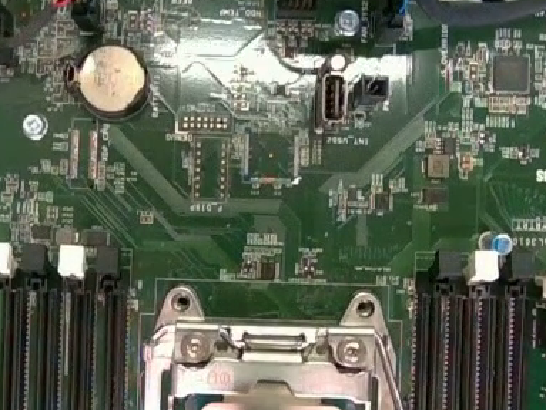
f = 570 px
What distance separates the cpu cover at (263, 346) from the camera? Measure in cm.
16.5cm.
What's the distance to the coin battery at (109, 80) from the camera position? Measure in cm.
16.6cm.
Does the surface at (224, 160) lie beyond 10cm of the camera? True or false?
True.
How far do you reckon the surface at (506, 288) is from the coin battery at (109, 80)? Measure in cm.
13.0cm.
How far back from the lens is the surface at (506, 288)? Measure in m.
0.165m.
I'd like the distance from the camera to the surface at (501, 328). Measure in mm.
172mm.
